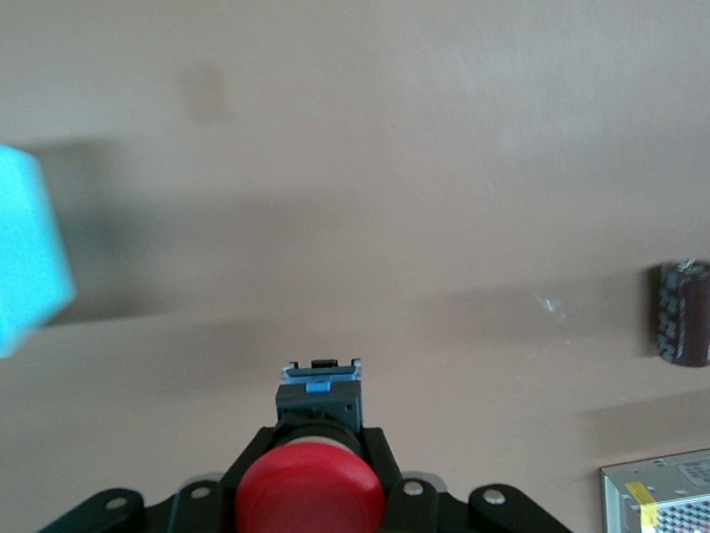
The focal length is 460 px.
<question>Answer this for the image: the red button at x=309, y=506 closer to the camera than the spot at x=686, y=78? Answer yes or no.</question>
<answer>yes</answer>
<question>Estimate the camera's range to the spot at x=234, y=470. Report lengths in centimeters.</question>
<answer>~13.1 cm</answer>
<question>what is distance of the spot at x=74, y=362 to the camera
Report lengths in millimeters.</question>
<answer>~305 mm</answer>
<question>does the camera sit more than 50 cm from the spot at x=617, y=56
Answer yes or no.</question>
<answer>no</answer>
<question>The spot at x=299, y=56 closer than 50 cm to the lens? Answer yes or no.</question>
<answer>yes</answer>
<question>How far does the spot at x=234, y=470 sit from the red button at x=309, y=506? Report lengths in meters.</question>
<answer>~0.028 m</answer>
